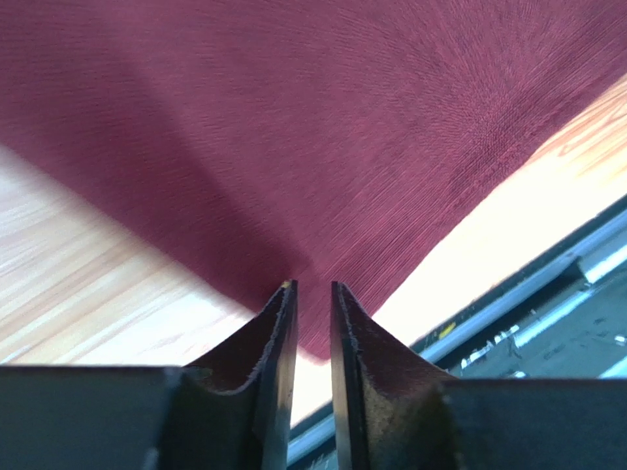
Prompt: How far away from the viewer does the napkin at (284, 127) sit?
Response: 13.6 cm

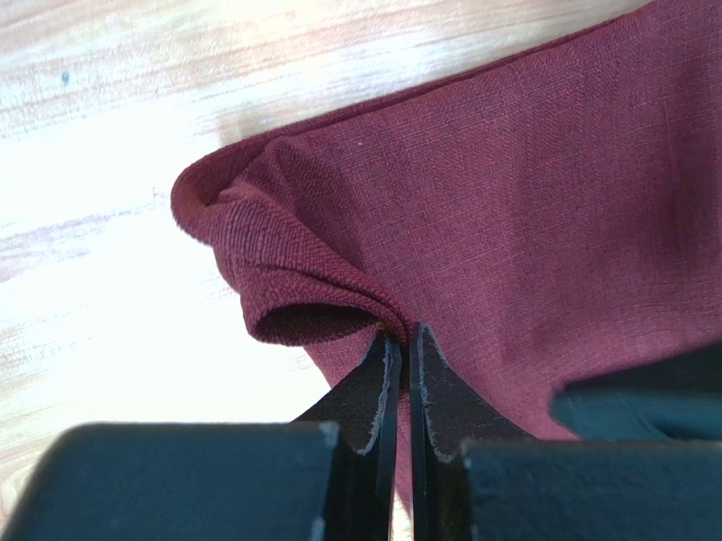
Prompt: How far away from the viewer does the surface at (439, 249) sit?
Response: 18.8 cm

